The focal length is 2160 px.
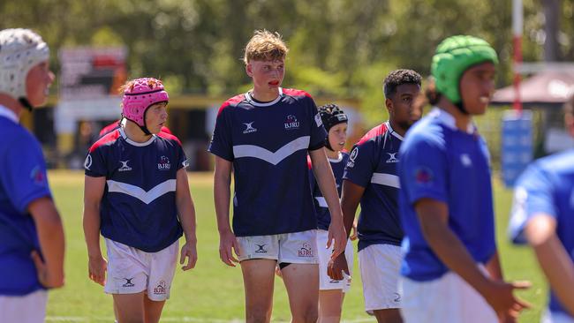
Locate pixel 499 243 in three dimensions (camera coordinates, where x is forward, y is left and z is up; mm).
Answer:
(39906, -3920, -1508)

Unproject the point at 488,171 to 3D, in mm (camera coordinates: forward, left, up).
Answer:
(10312, -962, -48)

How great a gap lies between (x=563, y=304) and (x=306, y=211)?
23.1ft

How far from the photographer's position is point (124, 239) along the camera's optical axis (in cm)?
1559

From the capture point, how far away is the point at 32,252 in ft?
33.4

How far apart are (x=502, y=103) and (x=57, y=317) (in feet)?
170

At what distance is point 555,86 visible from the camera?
73625 millimetres

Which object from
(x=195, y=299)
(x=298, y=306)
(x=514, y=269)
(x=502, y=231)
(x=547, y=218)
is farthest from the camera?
(x=502, y=231)

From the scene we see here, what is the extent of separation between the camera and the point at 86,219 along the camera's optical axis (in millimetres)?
15648

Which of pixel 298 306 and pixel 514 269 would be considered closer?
pixel 298 306

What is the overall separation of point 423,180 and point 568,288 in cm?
159

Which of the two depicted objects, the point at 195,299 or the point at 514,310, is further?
the point at 195,299

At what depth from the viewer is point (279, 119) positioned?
600 inches

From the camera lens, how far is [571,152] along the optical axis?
28.9 ft

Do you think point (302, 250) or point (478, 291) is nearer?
point (478, 291)

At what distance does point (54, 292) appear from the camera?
27797 millimetres

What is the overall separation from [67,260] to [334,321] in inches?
739

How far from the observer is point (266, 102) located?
15.3 metres

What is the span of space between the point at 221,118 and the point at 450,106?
520 cm

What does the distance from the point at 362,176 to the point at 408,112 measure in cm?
61

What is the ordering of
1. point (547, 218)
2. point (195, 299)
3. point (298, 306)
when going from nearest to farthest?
point (547, 218) < point (298, 306) < point (195, 299)

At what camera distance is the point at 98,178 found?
51.3ft

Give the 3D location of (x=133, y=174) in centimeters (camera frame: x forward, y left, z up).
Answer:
(1573, 111, -9)
